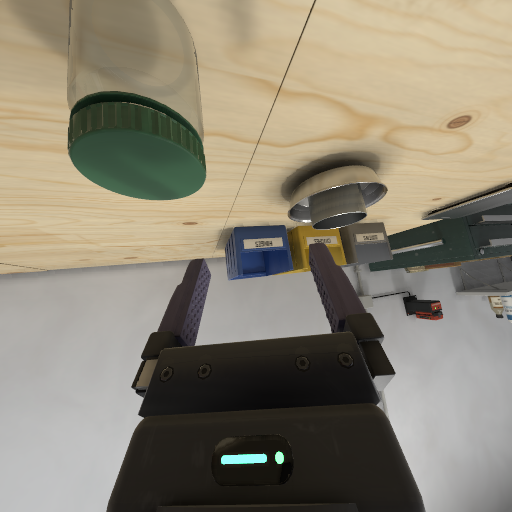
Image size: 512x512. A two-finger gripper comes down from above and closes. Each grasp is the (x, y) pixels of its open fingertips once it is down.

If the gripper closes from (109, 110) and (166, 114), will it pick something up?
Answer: No

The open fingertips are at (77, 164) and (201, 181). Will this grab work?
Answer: No

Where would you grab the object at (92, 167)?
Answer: [[39, 98], [217, 143]]

